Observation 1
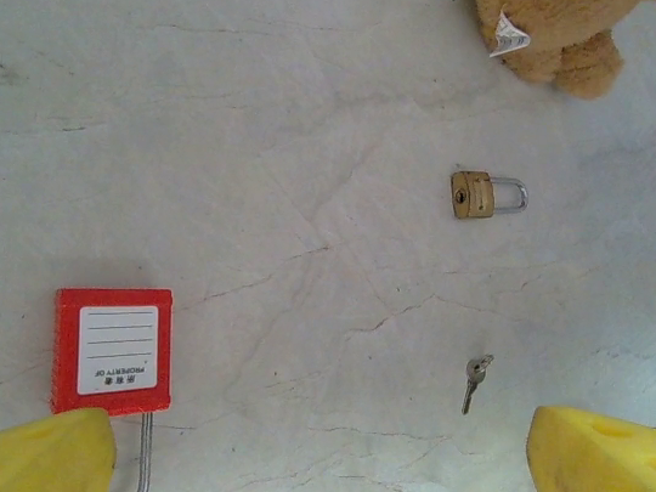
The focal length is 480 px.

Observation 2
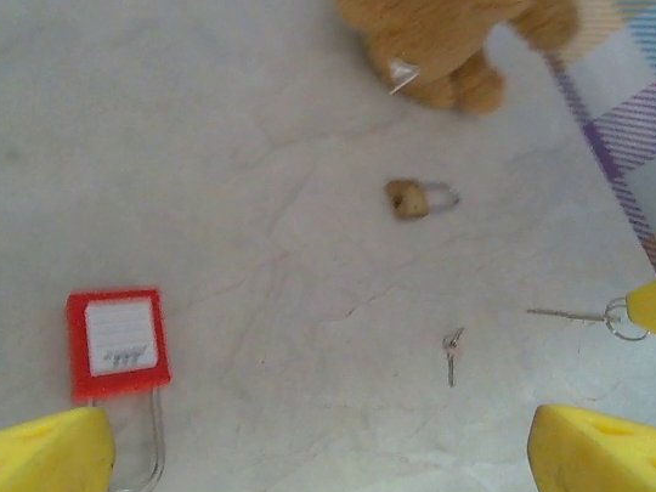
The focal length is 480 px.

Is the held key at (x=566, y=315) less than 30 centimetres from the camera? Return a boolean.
False

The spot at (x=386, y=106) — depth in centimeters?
40.7 centimetres.

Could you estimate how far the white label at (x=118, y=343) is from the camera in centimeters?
20.1 centimetres.

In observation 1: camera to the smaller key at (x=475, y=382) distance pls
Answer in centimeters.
30.4 centimetres.

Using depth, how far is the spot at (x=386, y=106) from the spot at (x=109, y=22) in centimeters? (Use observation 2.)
21.9 centimetres.

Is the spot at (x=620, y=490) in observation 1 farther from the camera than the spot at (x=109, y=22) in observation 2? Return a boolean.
False

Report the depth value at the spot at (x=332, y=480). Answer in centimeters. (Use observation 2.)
24.9 centimetres.

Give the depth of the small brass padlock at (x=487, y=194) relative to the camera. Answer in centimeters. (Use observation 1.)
30.7 centimetres.

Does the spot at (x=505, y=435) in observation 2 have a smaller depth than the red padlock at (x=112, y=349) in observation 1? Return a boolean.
False

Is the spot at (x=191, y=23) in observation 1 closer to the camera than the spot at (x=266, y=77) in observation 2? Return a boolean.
True

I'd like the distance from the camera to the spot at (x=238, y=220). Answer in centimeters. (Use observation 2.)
28.3 centimetres.

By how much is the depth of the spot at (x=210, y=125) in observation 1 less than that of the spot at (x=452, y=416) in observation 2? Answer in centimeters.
9.4 centimetres.

